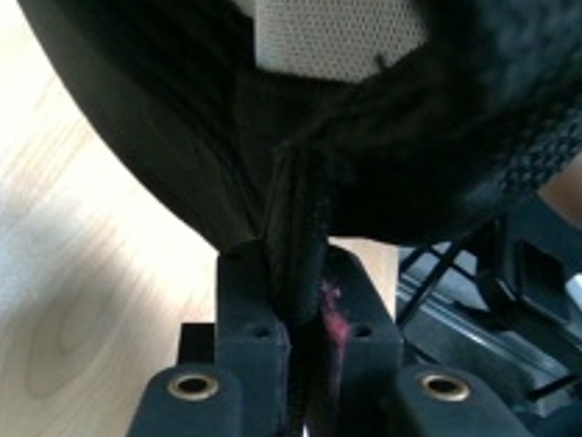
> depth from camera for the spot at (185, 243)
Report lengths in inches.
Around 11.3 inches.
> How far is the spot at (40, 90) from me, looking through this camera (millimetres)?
Around 309 millimetres.
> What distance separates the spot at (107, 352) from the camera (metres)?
Around 0.224 metres.
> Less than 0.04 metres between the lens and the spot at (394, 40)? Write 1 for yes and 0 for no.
0
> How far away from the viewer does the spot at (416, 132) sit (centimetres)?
Around 7.6 centimetres.
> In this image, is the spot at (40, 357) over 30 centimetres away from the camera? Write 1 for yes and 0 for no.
0
